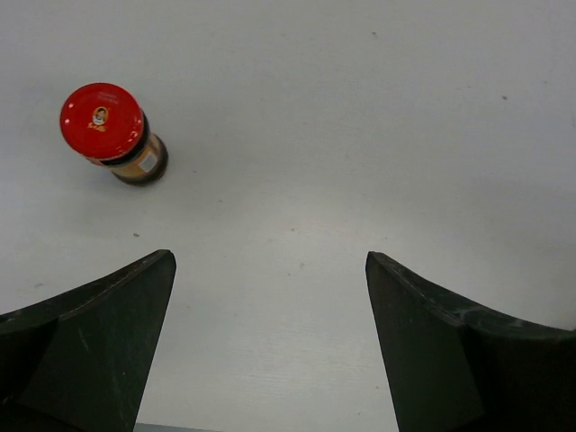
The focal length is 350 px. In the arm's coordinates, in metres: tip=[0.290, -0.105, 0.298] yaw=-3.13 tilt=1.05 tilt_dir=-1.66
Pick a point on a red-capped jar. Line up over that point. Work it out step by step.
Red-capped jar: pixel (112, 132)
Spot straight below the gripper: (238, 269)
Error right in the image ≈ -0.113 m
Error up in the image ≈ 0.109 m
Image right, in the arm's axes = (cos(yaw), sin(yaw)) = (cos(-3.13), sin(-3.13)) = (-1.000, -0.012)
Image up, in the arm's axes = (-sin(yaw), cos(yaw)) = (0.012, -1.000)
Move = error right * image right + error up * image up = -0.113 * (-1.000, -0.012) + 0.109 * (0.012, -1.000) = (0.114, -0.108) m
Goal = tip + move = (0.290, -0.105) + (0.114, -0.108) = (0.404, -0.213) m
Length of the move = sqrt(0.114^2 + (-0.108)^2) = 0.157 m
Lined up to begin with (within 0.02 m)? 0.157 >= 0.02, so no
